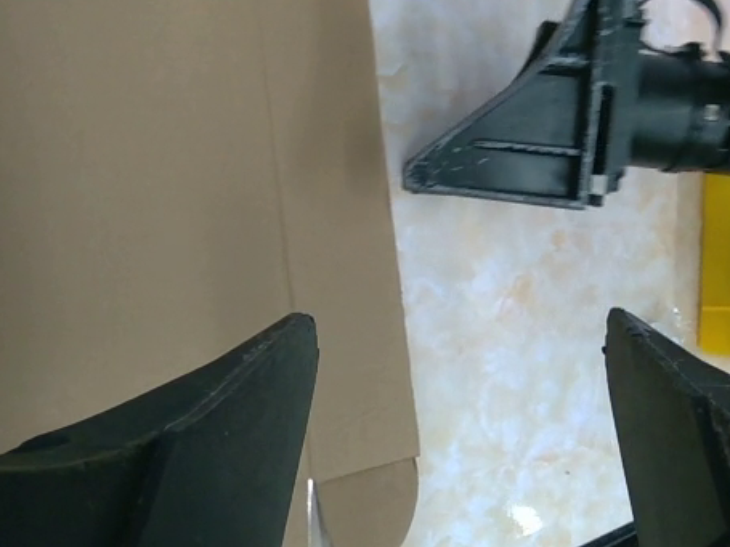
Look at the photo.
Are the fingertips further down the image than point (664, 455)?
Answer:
no
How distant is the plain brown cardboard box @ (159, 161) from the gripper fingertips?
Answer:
19.6 cm
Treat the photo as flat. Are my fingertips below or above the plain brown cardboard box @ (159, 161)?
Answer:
below
